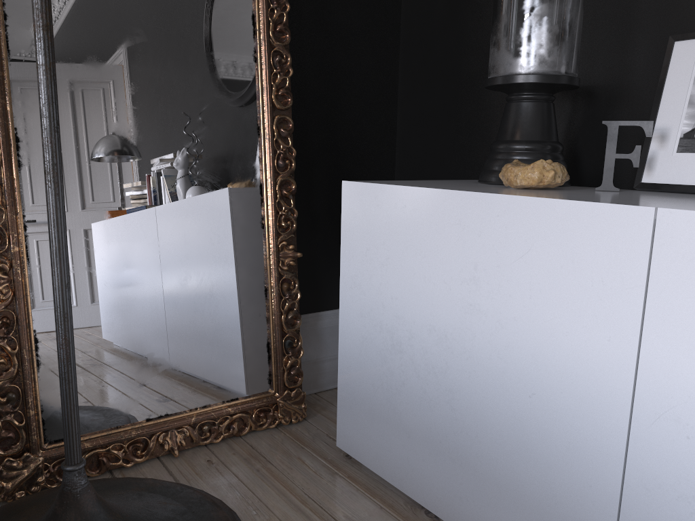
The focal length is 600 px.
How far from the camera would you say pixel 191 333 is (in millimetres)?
1940

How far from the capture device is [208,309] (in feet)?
6.46

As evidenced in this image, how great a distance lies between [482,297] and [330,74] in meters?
1.29

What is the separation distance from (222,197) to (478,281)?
961mm

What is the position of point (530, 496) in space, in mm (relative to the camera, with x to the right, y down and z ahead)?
(396, 485, 1303)

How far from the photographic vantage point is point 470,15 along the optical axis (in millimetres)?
2146

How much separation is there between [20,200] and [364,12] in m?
1.44

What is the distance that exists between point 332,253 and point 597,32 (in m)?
1.21

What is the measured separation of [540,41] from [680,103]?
391 mm

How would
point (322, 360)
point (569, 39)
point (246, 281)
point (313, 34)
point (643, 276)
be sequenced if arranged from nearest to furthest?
point (643, 276)
point (569, 39)
point (246, 281)
point (313, 34)
point (322, 360)

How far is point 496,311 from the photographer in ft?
4.37

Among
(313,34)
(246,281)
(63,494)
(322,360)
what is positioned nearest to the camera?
(63,494)

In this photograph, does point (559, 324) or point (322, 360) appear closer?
point (559, 324)

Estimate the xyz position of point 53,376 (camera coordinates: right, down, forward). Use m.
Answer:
(-0.83, 0.30, 1.71)

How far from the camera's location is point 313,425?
2173 millimetres

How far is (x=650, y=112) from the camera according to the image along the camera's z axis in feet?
5.46

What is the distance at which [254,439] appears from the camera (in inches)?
80.5

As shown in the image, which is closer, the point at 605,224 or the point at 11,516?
the point at 605,224

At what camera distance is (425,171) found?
7.91ft

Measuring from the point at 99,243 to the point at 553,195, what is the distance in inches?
49.3

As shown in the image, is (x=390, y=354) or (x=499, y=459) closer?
(x=499, y=459)

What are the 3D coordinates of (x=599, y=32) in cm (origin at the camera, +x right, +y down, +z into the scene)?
(74, -70, 176)

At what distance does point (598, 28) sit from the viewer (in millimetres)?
1765
